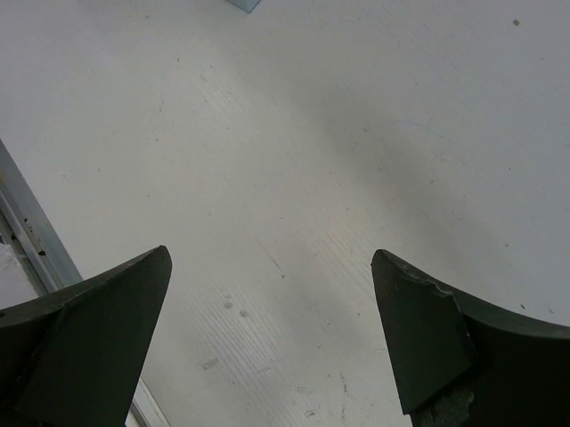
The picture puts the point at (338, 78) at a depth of 13.4 inches.
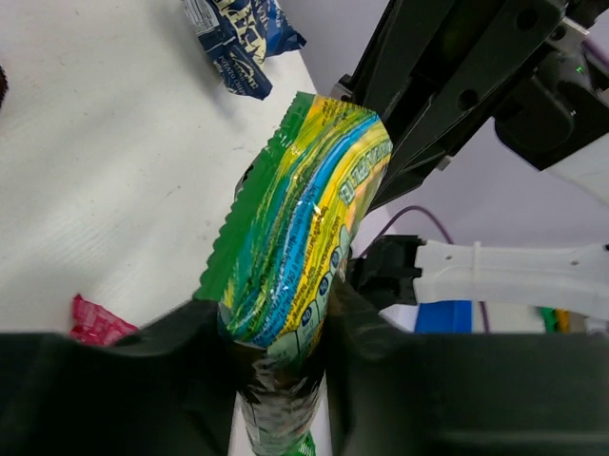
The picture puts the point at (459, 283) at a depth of 16.5 inches.
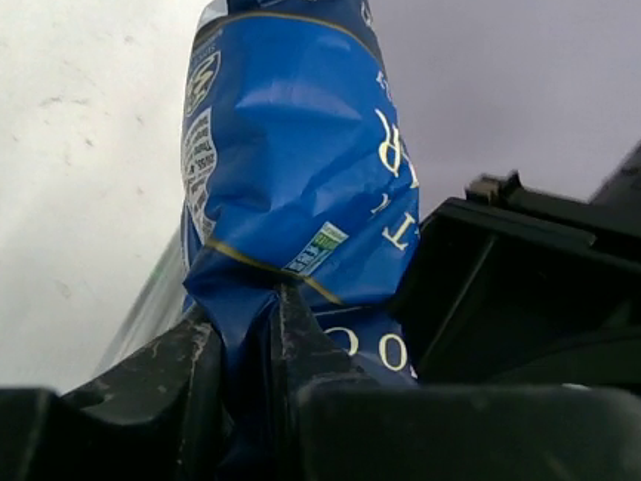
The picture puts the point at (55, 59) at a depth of 13.3 inches.
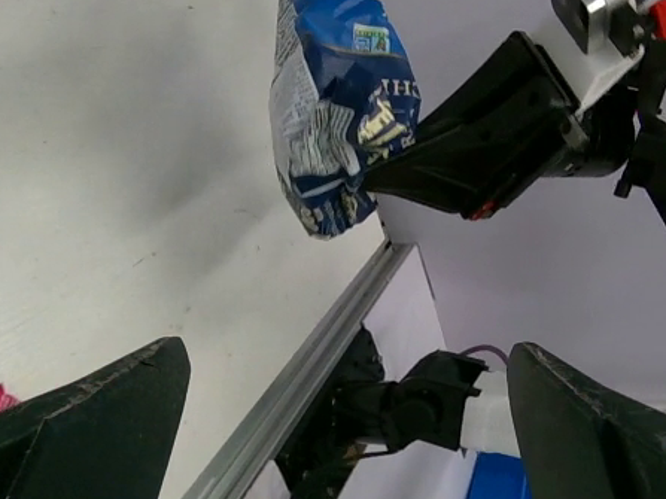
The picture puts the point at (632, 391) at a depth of 30.5 inches.
